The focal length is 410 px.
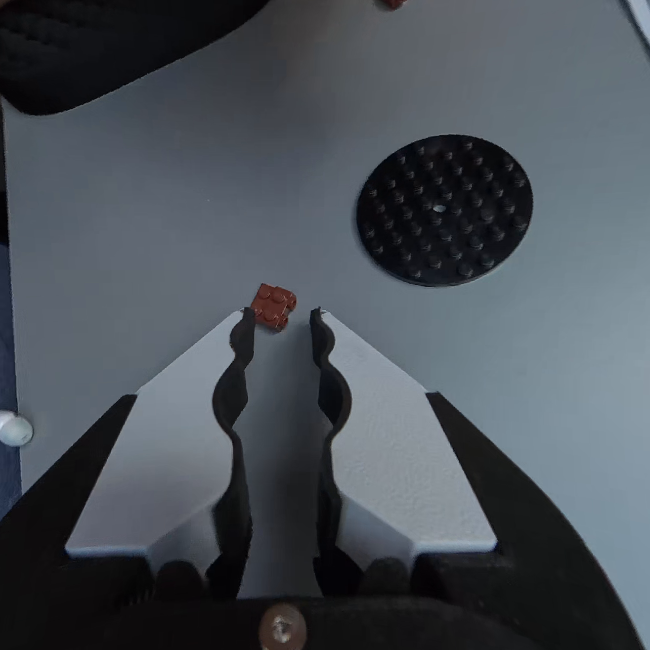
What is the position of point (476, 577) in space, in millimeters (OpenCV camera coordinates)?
(22, 37, 59)

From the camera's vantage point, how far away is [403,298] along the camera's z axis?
0.161 m

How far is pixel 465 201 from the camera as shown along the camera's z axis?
6.52 inches

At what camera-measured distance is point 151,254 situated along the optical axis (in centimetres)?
18.9

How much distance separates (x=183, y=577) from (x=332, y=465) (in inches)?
1.24

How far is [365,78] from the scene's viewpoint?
7.65 inches

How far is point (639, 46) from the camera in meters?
0.174

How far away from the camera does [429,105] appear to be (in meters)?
0.184

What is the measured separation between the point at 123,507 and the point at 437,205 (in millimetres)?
150

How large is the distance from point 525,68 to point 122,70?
0.196m

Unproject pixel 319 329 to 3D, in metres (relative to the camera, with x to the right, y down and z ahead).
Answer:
(-0.002, 0.002, 0.125)

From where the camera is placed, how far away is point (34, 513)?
62 mm

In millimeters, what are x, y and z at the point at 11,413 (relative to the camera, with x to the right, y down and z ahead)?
(-142, 41, 169)

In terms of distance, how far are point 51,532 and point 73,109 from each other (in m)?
0.250

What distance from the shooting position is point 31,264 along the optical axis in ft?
0.660

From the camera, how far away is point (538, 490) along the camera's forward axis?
2.91 inches

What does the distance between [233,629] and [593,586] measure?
0.167 ft
